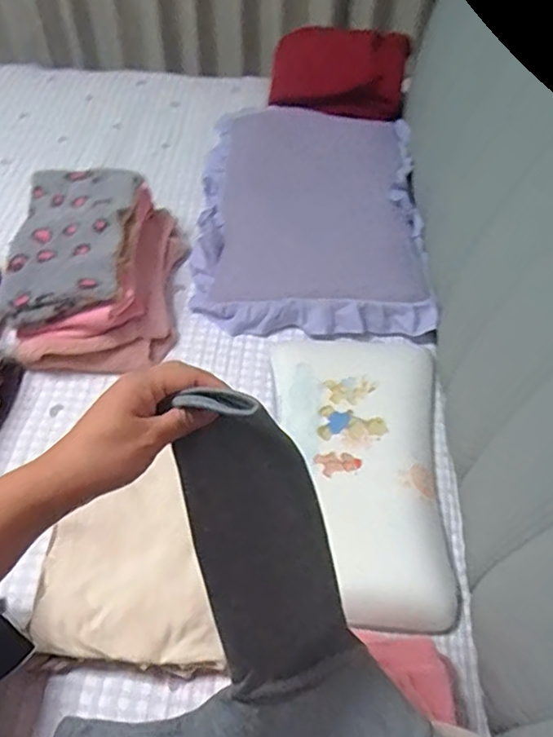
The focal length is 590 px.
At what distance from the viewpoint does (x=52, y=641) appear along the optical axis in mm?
710

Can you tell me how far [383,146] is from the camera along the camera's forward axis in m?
1.423

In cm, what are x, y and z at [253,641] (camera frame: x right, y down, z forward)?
(-2.2, 25.6, 55.5)

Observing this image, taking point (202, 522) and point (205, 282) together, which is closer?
point (202, 522)

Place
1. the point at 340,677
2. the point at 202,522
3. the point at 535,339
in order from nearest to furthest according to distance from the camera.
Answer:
the point at 202,522 → the point at 340,677 → the point at 535,339

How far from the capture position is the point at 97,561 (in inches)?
31.47

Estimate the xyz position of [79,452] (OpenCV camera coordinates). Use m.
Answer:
(-0.124, 0.053, 0.372)

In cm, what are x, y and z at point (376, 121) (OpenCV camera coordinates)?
(25.6, -63.5, 151.9)

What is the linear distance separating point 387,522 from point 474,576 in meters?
0.132

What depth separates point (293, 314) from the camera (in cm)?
110.2

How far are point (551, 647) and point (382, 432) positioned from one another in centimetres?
39.1

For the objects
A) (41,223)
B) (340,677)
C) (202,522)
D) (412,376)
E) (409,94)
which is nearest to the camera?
(202,522)

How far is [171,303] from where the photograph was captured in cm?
116.8

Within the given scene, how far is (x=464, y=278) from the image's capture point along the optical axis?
3.102ft

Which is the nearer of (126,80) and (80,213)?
(80,213)

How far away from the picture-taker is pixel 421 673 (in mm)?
673

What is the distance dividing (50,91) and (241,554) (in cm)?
158.2

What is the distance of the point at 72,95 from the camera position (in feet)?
5.387

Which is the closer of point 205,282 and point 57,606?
point 57,606

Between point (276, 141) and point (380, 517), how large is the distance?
0.987 meters

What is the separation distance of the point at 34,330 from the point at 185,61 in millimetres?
1669

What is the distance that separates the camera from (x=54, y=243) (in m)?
1.044

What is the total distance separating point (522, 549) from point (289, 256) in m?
0.787
